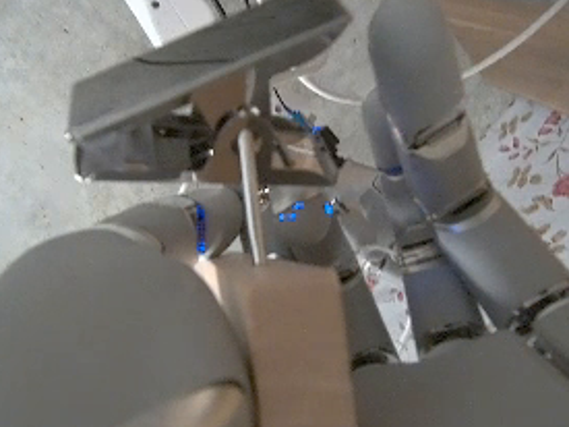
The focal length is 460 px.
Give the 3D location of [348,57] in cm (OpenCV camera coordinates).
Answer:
(12.9, -29.0, 97.0)

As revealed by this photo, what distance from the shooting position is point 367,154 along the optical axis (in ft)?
3.46

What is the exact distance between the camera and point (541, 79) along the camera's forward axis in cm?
80.2

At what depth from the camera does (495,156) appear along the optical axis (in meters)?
0.94

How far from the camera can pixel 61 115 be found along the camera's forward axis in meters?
0.91

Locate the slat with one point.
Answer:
(301, 382)

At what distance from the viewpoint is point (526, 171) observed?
85.8 cm

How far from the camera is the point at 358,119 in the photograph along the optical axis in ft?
3.35

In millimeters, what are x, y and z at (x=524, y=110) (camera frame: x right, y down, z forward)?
(474, -183, 951)

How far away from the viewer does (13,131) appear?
90.1 cm

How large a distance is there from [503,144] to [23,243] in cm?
102.7

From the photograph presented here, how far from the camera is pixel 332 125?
40.06 inches
